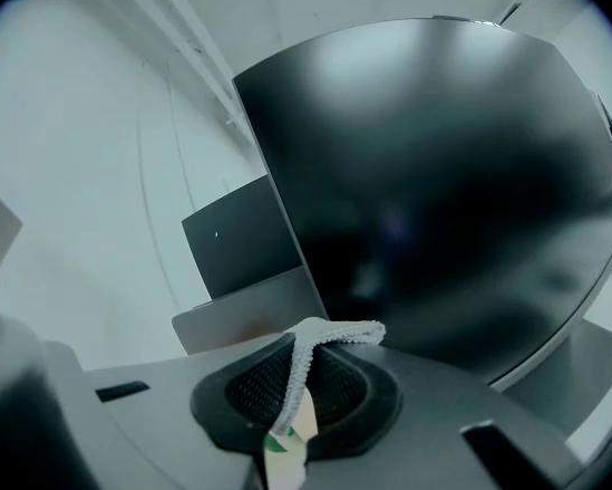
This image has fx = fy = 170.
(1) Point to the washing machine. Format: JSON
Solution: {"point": null}
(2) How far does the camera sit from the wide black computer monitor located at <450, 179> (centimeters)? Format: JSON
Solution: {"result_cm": 7.4}
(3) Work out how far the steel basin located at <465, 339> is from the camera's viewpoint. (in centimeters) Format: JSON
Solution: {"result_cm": null}
